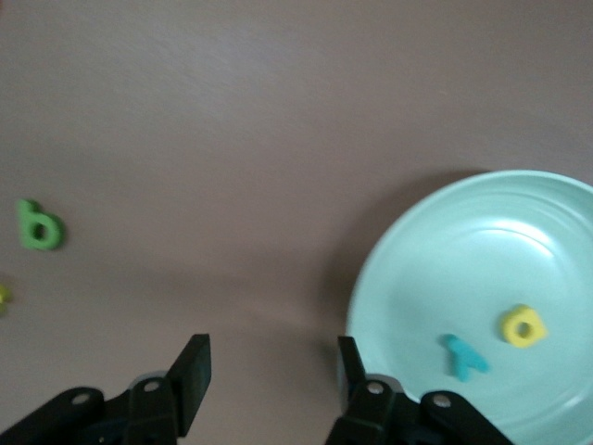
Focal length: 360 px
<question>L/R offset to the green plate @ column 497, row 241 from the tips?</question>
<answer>14.3 centimetres right.</answer>
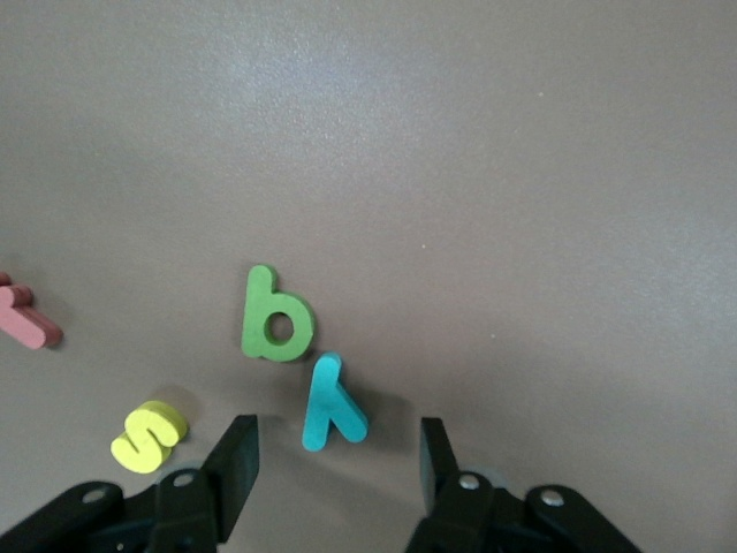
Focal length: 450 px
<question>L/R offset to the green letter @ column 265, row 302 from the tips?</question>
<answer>2.6 centimetres left.</answer>
